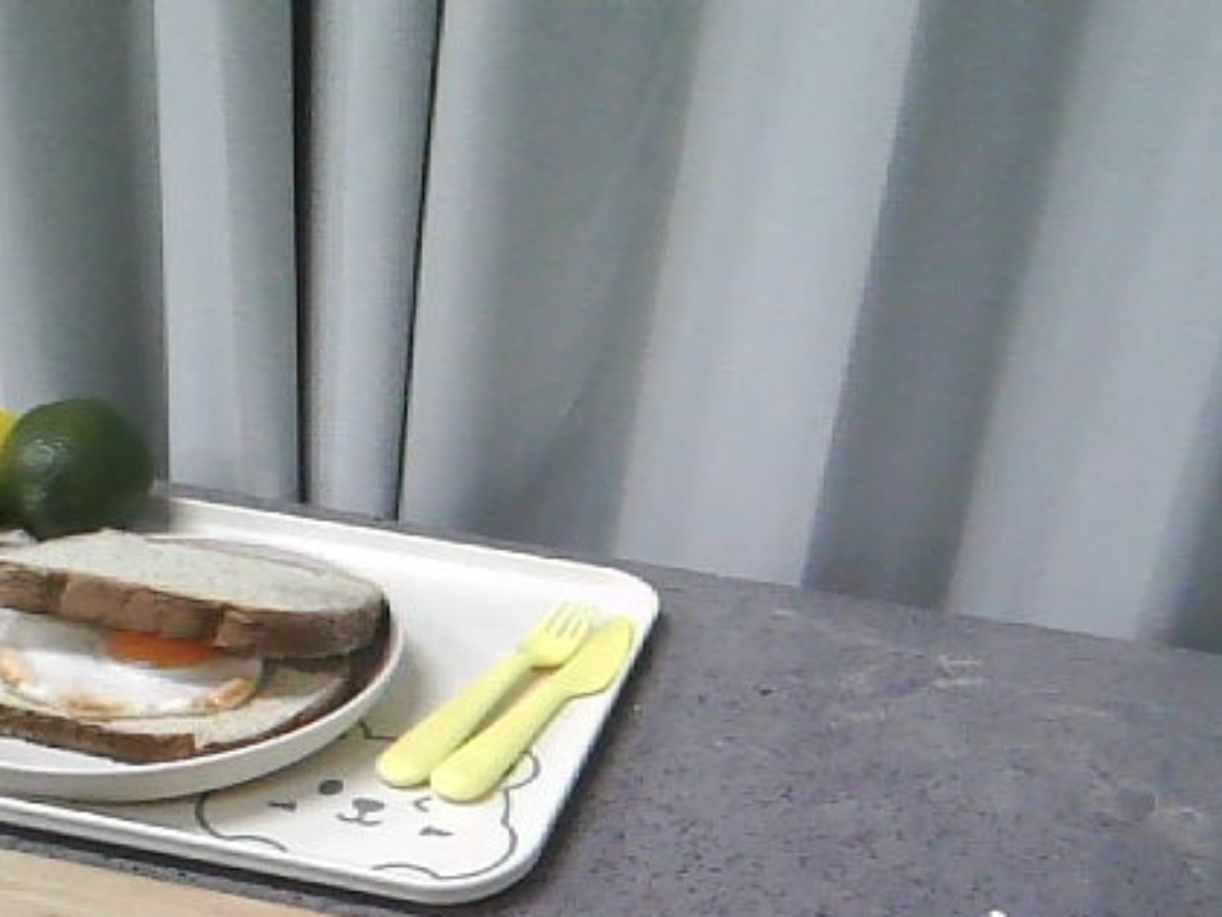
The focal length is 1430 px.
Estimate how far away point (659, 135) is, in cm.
70.4
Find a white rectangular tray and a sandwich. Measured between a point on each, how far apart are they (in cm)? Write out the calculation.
White rectangular tray: at (318, 822), depth ≈ 51.0 cm
Sandwich: at (144, 647), depth ≈ 54.8 cm
Difference across the image ≈ 9.7 cm
Depth difference = 54.8 - 51.0 = 3.8 cm
Straight-line distance = √(difference across the image² + depth difference²) = √(9.7² + 3.8²) = 10.4 cm
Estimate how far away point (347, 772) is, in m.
0.540
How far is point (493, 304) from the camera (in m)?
0.711
